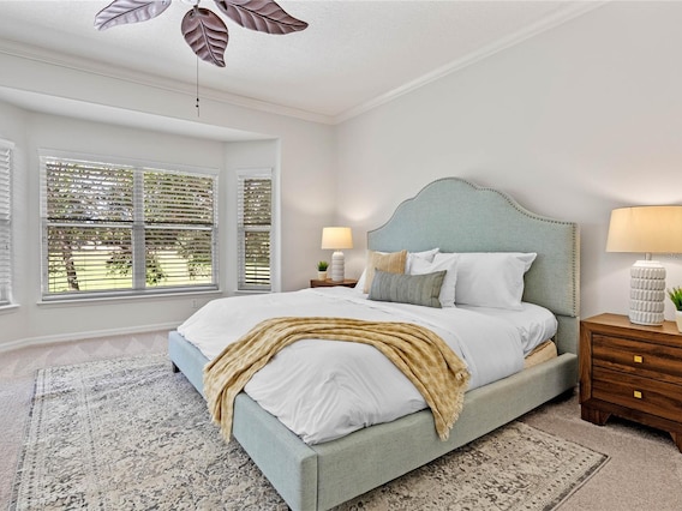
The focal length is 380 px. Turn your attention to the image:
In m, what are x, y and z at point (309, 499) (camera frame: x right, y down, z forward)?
(-0.12, 0.89, 1.39)

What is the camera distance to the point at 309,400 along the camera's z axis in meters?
1.56

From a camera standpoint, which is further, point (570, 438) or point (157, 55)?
point (157, 55)

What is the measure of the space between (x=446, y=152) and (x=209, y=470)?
3.37m

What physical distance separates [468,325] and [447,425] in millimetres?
631

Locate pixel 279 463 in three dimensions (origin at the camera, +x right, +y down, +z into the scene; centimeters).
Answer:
(-24, 82, 149)

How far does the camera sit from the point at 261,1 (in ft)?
6.34

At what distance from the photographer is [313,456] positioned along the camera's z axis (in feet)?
4.59

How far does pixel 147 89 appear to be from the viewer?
395 cm

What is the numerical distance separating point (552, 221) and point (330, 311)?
183 cm

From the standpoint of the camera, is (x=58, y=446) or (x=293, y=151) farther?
(x=293, y=151)

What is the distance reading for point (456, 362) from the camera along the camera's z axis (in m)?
1.96

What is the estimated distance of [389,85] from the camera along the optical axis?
13.9ft

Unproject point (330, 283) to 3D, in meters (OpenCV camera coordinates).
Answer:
(-0.13, 0.34, 4.62)

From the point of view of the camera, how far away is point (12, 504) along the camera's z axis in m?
1.55

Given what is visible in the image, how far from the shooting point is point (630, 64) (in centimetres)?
267

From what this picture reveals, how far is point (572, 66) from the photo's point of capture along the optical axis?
2.95 meters

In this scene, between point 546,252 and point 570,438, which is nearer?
point 570,438

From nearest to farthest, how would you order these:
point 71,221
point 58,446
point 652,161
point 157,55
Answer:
point 58,446 < point 652,161 < point 157,55 < point 71,221

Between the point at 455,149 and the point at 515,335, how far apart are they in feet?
6.74

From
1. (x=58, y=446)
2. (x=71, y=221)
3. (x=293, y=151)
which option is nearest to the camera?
(x=58, y=446)

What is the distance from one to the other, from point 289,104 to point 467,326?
12.2ft

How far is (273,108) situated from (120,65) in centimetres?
171
